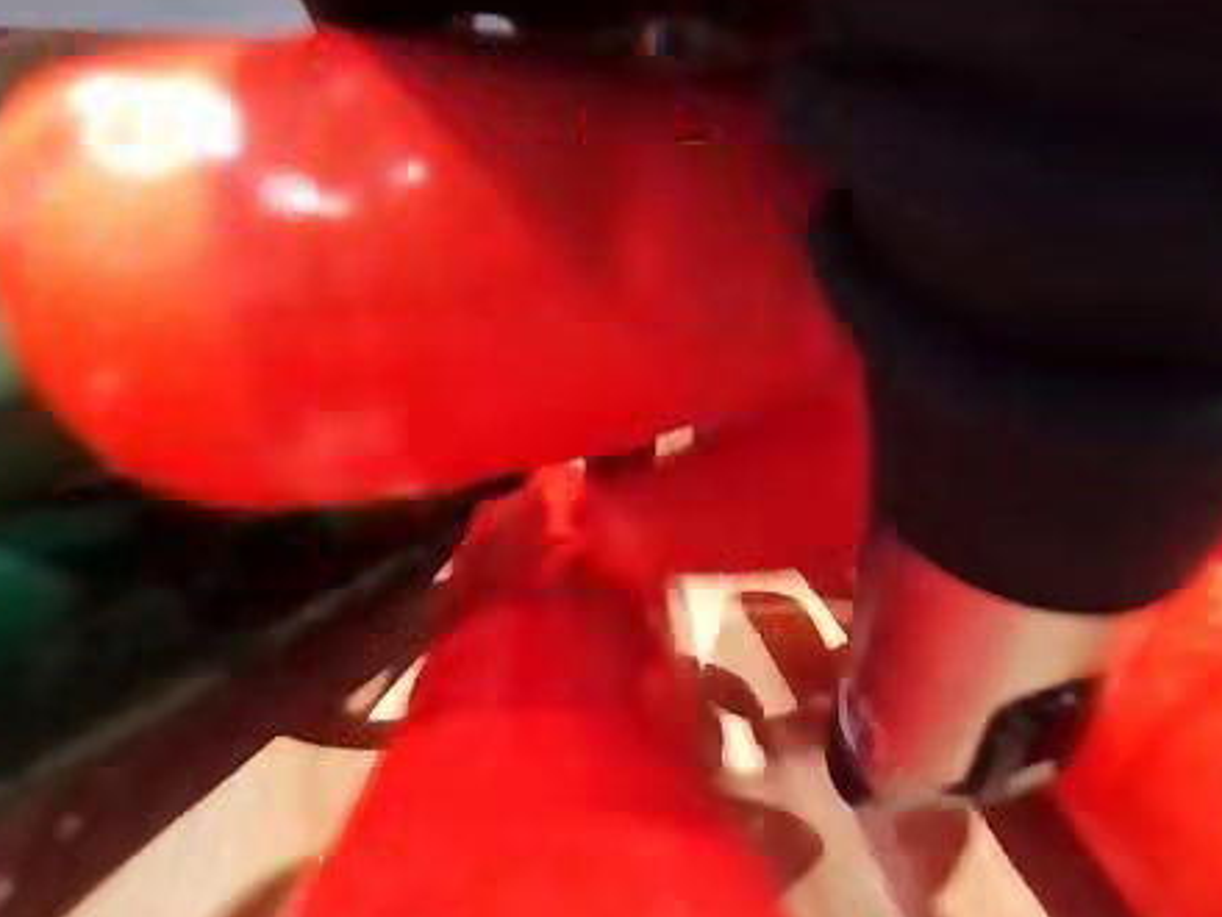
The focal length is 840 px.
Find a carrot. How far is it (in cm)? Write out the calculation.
Position in the image: (398, 259)
Edges: (396, 41), (421, 493)
Apparent size = √((421 − 396)² + (493 − 41)²) = 453 px
Physical size ≈ 4.2 cm
Depth = focal length × physical size / apparent size = 840 × 4.2 / 453 = 7.8 cm
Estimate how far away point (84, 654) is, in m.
0.096
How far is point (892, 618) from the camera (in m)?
0.076
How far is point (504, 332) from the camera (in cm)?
7.5
